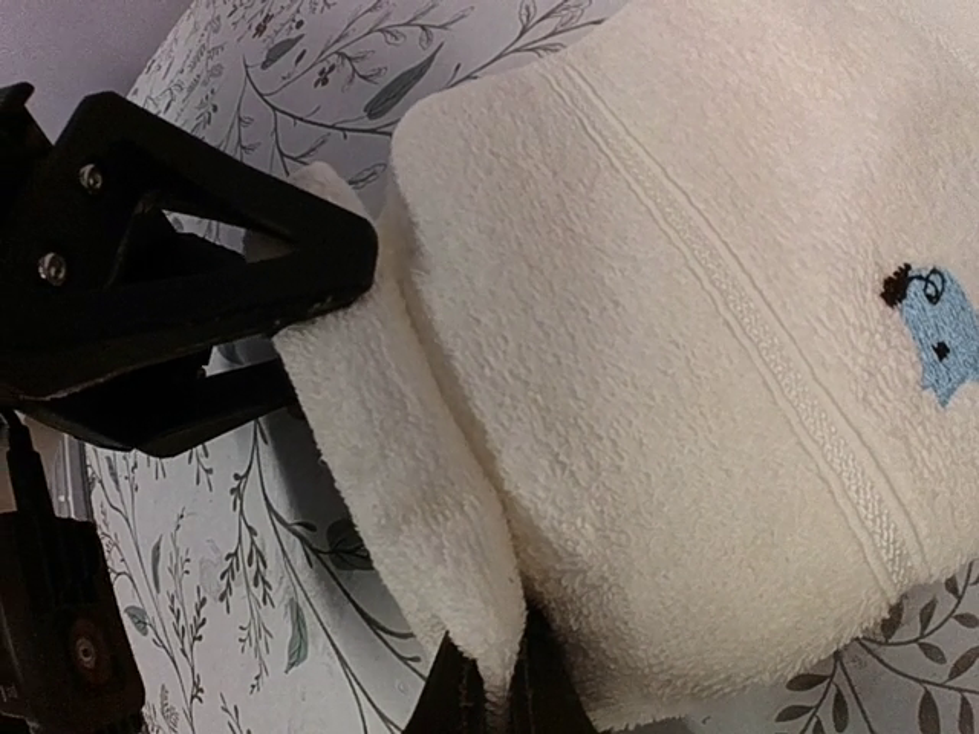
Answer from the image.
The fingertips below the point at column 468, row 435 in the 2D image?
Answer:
Yes.
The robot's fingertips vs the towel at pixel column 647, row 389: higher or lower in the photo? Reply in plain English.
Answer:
The robot's fingertips are lower in the photo.
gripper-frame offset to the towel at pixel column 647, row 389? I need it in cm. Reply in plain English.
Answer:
2.6 centimeters right, 4.6 centimeters up and 1.5 centimeters forward, relative to the hand.
